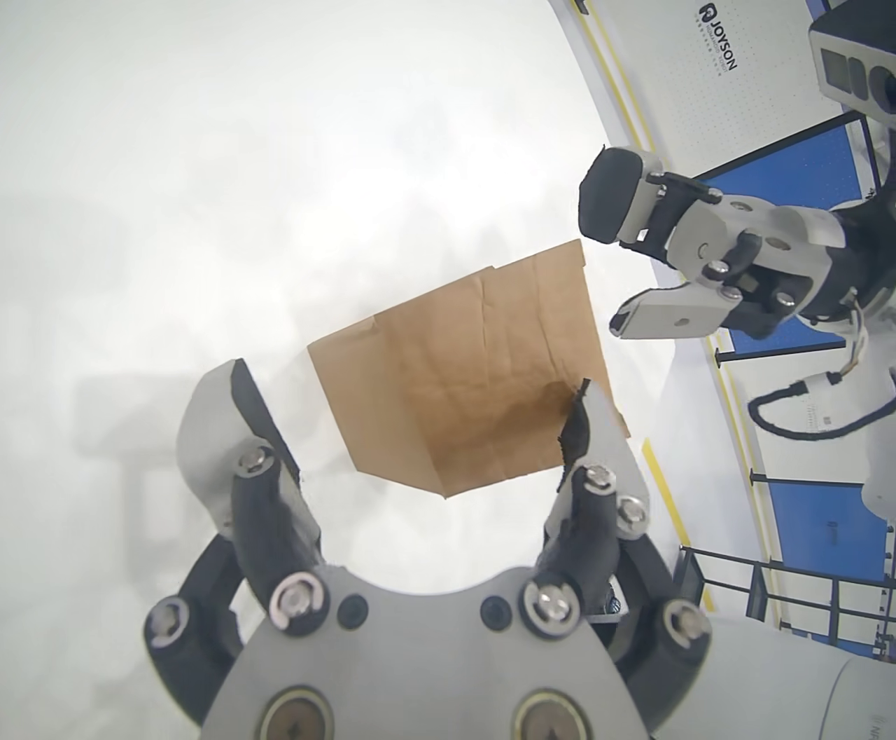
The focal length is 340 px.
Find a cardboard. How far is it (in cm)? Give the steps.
Position in the image: (449, 392)
Edges: (441, 287), (502, 480)
Size in pixels = √((502 - 441)² + (480 - 287)²) = 202 px
Actual size ≈ 7.8 cm
Depth = focal length · actual size / size in pixels = 340 · 7.8 / 202 = 13.1 cm
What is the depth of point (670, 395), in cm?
207.8
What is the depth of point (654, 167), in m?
0.193
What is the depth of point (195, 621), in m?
0.064
